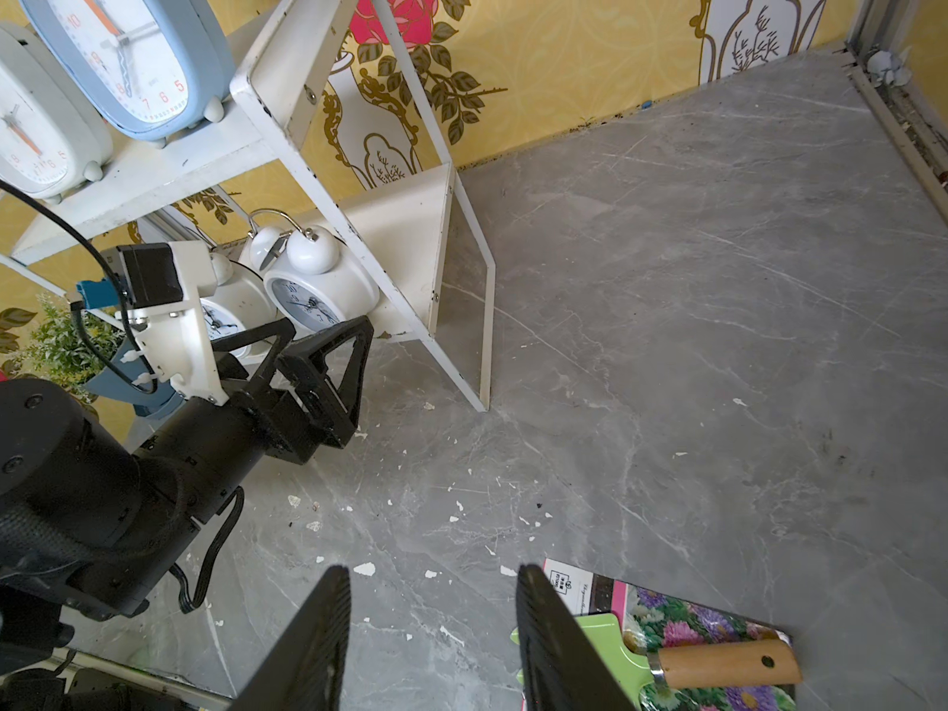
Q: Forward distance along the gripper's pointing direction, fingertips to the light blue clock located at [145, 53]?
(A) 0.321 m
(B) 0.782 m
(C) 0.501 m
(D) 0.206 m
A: D
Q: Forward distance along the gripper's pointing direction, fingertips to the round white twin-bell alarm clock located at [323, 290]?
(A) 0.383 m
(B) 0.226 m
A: B
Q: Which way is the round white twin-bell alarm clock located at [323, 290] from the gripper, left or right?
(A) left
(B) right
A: A
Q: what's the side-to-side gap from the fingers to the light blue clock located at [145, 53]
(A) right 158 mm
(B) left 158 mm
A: B
